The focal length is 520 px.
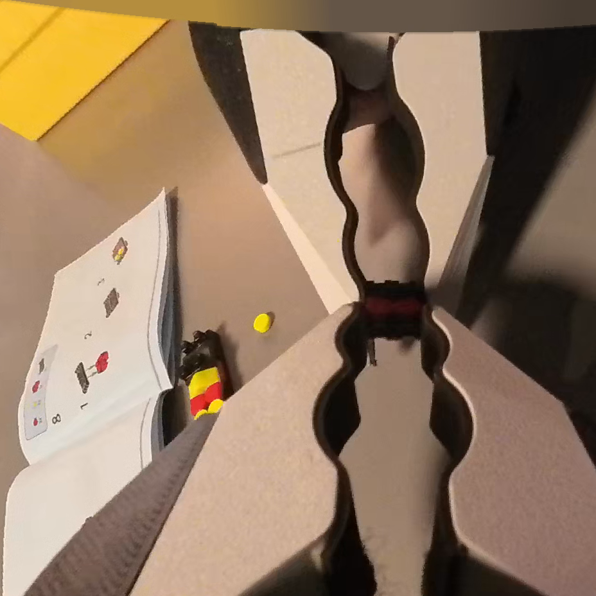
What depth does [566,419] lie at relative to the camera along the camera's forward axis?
84mm

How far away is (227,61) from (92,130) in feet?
1.09

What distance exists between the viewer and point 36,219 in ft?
1.47

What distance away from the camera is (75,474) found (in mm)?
248

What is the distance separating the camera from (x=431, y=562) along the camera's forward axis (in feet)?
0.46

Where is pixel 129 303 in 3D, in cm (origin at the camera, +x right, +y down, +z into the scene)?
(-8.4, 0.7, 29.6)

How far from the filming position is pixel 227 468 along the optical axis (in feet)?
0.28

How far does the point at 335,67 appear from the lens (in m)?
0.16

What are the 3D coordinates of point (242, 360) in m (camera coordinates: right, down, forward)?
(-0.022, 0.030, 0.234)

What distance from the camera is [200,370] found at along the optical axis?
0.751ft

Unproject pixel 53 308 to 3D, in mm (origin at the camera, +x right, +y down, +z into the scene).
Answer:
(-145, 12, 356)

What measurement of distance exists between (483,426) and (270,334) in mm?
151

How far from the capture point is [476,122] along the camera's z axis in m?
0.15

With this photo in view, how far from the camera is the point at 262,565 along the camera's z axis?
6.6cm
